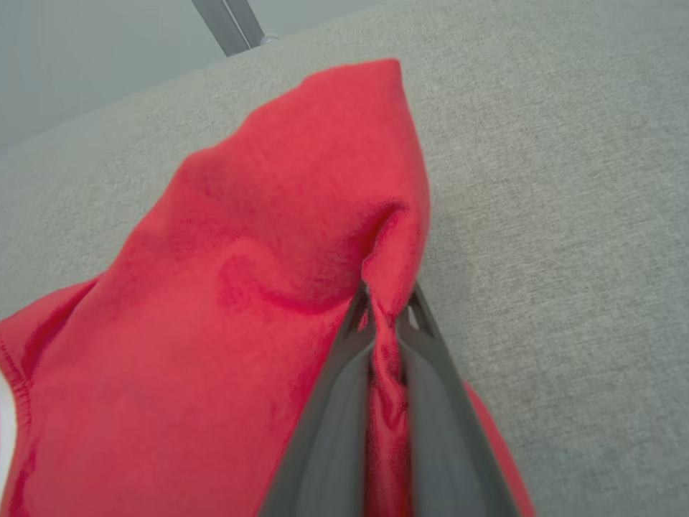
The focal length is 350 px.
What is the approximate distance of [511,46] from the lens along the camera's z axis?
0.208m

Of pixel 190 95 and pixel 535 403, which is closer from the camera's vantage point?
pixel 535 403

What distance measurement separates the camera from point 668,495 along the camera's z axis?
0.101m

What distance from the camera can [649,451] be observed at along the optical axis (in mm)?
107

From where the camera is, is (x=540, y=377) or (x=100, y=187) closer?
(x=540, y=377)

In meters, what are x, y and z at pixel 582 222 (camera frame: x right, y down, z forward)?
(0.104, -0.016, 0.145)

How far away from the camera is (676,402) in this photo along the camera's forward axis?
109mm

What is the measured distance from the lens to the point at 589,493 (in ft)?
0.353

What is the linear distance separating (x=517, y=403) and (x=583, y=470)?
29 mm

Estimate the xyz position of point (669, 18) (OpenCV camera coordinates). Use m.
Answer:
(0.193, -0.144, 0.184)

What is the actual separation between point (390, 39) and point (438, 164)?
0.410 feet

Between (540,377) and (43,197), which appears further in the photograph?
(43,197)

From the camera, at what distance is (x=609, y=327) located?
12.5 centimetres

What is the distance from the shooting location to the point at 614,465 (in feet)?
0.355

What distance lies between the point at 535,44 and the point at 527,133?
0.249 feet

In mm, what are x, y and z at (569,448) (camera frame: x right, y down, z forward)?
(77, 66, 114)

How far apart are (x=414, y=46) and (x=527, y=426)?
9.22 inches

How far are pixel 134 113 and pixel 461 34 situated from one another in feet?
0.862

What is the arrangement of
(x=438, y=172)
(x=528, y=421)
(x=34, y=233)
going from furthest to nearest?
(x=34, y=233) → (x=438, y=172) → (x=528, y=421)

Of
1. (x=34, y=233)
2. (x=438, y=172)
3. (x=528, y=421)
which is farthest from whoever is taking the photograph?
(x=34, y=233)

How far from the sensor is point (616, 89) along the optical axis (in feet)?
0.561

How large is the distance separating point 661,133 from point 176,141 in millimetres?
288

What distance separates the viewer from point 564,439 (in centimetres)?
11.5
